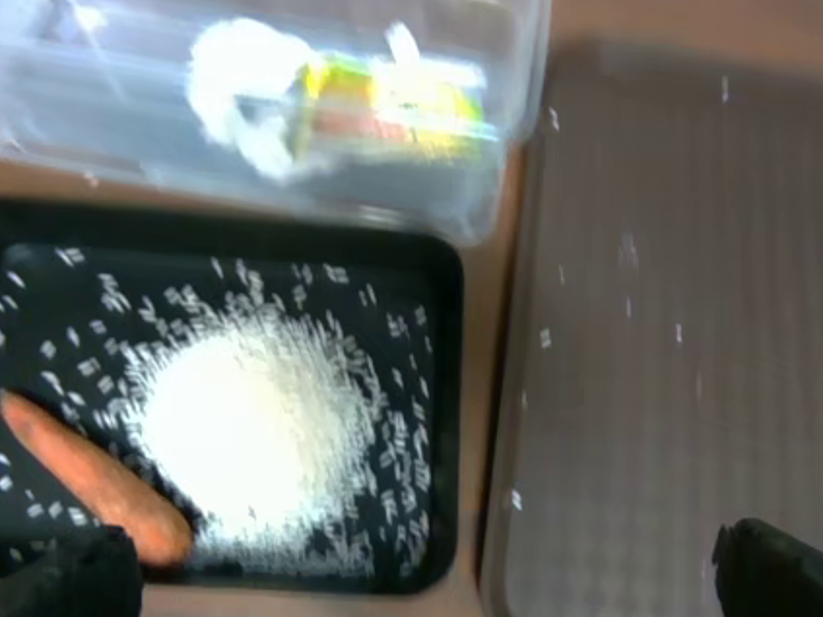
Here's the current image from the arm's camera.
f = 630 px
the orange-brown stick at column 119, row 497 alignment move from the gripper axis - Left by 0.14m, down by 0.13m.
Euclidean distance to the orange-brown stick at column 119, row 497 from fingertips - 0.25m.
